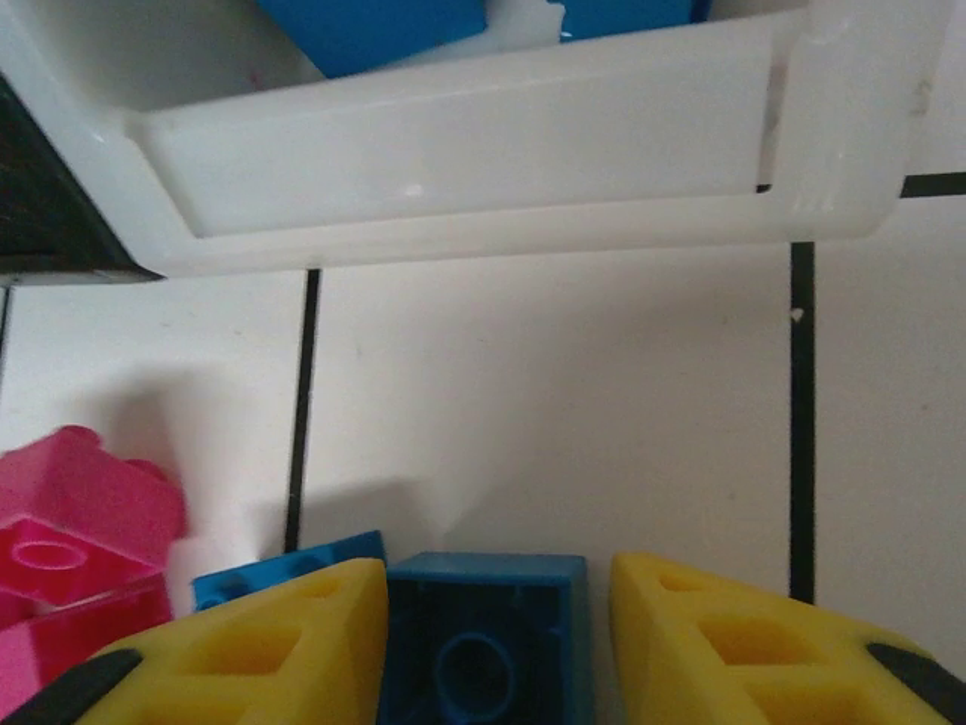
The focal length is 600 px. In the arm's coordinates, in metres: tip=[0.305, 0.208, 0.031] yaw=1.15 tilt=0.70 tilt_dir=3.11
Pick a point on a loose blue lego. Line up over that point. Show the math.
Loose blue lego: at (483, 642)
Going straight down, the gripper lands at: (497, 588)
Offset right in the picture ~ -0.004 m
Offset up in the picture ~ -0.010 m
Picture right, in the arm's axes = (cos(yaw), sin(yaw)) = (cos(1.15), sin(1.15)) = (0.408, 0.913)
Picture up, in the arm's axes = (-sin(yaw), cos(yaw)) = (-0.913, 0.408)
Move = offset right * picture right + offset up * picture up = -0.004 * (0.408, 0.913) + (-0.010) * (-0.913, 0.408) = (0.007, -0.008) m
New position = tip + move = (0.305, 0.208) + (0.007, -0.008) = (0.312, 0.200) m
Distance to move = sqrt(0.007**2 + (-0.008)**2) = 0.011 m
Lined up before the move (within 0.02 m)? 0.011 < 0.02, so yes
